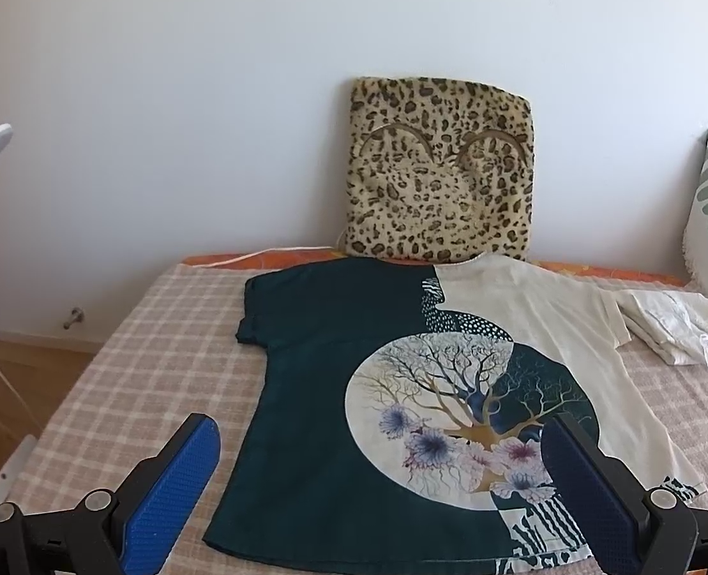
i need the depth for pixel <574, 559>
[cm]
22.6 centimeters

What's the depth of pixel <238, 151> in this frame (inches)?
29.9 inches

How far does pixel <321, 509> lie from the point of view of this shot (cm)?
29.0 centimeters

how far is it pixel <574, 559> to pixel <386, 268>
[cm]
54.7 centimeters

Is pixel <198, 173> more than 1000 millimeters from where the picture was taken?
no

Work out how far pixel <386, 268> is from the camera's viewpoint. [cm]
69.3 centimeters

